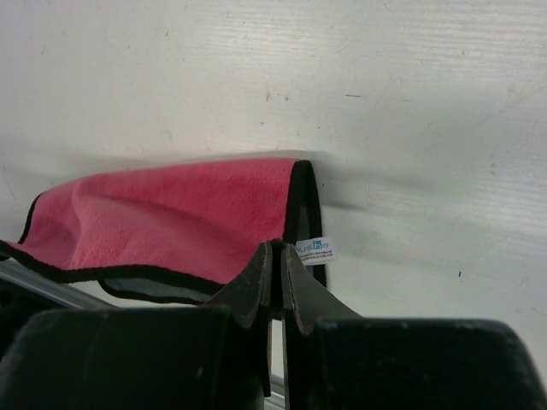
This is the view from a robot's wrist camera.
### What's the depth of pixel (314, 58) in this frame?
It's about 22.5 centimetres away.

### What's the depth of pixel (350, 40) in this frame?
It's about 21.3 centimetres away.

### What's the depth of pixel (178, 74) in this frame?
It's about 27.5 centimetres away.

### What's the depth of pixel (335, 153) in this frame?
It's about 24.0 centimetres away.

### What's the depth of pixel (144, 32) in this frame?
It's about 27.6 centimetres away.

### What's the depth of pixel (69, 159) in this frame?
It's about 36.8 centimetres away.

